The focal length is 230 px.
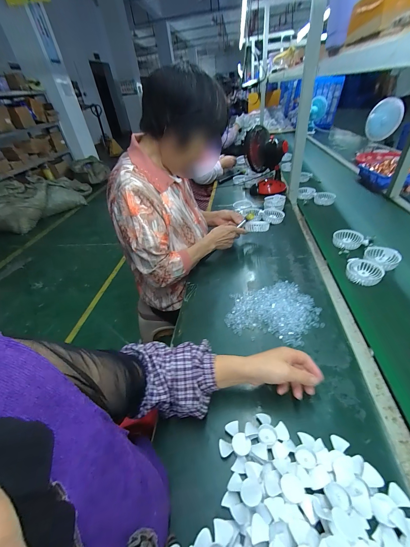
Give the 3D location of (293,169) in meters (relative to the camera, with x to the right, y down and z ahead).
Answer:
(0.426, -0.501, 1.082)

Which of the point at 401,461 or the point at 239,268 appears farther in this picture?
the point at 239,268

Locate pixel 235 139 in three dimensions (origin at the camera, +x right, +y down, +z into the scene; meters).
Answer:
(0.329, -1.468, 2.462)

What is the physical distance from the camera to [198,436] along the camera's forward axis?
1.312 ft

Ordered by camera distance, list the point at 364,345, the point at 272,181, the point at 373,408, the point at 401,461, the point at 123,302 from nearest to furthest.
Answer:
1. the point at 401,461
2. the point at 373,408
3. the point at 364,345
4. the point at 272,181
5. the point at 123,302

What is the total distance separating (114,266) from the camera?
2.387 metres

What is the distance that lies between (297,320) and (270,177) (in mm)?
1060

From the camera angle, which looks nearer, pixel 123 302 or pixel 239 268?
pixel 239 268

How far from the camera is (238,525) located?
12.19 inches

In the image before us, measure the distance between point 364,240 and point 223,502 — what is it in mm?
832

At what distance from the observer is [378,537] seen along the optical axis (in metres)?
0.290

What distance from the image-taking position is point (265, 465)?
13.73 inches

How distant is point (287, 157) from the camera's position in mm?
1886

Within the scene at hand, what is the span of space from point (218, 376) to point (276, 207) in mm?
863

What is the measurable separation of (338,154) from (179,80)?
1962 mm

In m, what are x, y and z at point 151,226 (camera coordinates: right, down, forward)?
(-0.148, -0.131, 0.626)

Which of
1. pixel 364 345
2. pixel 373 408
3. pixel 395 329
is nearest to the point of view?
pixel 373 408

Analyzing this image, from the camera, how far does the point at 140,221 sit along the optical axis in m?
0.609

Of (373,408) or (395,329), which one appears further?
(395,329)

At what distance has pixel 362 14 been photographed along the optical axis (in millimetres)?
531

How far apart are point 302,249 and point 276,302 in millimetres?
303

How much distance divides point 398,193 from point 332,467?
123.9 centimetres

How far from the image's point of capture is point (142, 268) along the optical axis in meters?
0.664
